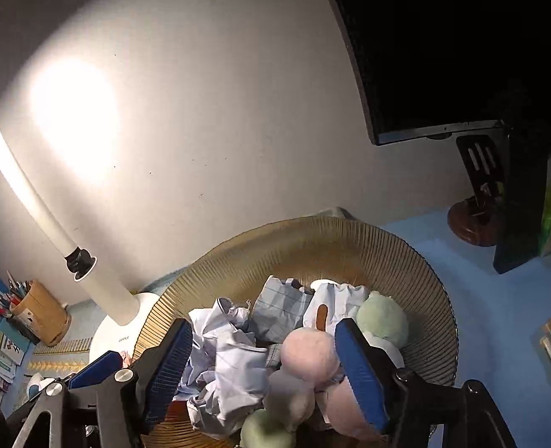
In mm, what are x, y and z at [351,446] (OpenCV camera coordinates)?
(63, 167, 137)

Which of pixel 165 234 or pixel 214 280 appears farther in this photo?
pixel 165 234

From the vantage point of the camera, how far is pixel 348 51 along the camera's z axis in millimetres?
140

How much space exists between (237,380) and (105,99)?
31.0 centimetres

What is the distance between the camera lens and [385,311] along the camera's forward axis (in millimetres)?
169

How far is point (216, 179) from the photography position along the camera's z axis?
29.4 centimetres

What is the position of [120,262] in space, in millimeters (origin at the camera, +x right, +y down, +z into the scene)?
(-243, 54, 351)

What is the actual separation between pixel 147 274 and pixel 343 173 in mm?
321

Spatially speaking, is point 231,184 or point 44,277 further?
point 44,277

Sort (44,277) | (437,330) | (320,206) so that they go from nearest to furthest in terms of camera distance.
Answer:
(437,330) → (320,206) → (44,277)

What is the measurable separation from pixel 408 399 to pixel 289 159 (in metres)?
0.264

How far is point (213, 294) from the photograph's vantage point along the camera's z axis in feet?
0.906

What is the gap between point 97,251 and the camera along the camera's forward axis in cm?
33.7

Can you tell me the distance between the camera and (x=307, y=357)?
15.2 centimetres

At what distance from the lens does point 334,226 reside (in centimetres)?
25.8

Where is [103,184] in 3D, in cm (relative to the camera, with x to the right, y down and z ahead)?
(-22.1, -5.8, 28.1)

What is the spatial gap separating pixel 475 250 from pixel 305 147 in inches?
9.54

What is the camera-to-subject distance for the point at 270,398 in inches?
5.80

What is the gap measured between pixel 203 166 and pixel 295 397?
0.248 meters

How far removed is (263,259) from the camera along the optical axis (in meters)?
0.290

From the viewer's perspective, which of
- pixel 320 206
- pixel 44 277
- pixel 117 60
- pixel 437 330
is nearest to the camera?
pixel 437 330

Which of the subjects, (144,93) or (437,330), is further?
(144,93)
